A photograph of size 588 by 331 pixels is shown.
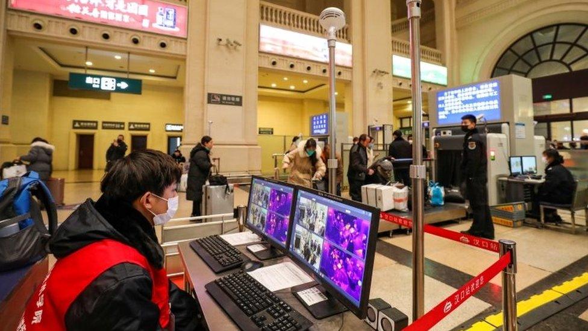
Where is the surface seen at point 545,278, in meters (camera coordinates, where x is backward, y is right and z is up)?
(-2.76, 2.44, -1.09)

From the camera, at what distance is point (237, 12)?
8.57 metres

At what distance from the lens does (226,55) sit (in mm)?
8398

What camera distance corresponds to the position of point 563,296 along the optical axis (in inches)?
93.9

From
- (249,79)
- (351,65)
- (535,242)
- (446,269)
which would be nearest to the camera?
(446,269)

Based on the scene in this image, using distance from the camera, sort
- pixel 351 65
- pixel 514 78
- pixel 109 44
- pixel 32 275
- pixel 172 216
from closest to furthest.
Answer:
pixel 172 216, pixel 32 275, pixel 514 78, pixel 109 44, pixel 351 65

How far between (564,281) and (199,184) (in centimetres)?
468

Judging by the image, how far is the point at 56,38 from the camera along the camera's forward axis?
6906mm

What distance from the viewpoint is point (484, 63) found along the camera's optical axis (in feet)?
40.2

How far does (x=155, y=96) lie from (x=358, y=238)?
52.4ft

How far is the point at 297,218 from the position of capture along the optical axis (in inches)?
57.1

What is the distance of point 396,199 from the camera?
4477 mm

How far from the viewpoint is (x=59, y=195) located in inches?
226

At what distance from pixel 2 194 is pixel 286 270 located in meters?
2.09

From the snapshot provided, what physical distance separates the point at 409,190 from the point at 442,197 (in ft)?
2.36

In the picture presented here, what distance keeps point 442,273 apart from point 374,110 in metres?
8.75

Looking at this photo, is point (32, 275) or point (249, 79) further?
point (249, 79)

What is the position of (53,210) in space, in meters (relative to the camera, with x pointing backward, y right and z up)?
(-2.27, -1.92, -0.36)

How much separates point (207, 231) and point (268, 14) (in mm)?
8811

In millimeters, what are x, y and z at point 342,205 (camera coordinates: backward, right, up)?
(-1146, 195, -162)

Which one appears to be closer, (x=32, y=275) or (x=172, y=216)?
(x=172, y=216)

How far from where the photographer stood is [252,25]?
8992 millimetres

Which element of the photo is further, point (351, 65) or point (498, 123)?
point (351, 65)
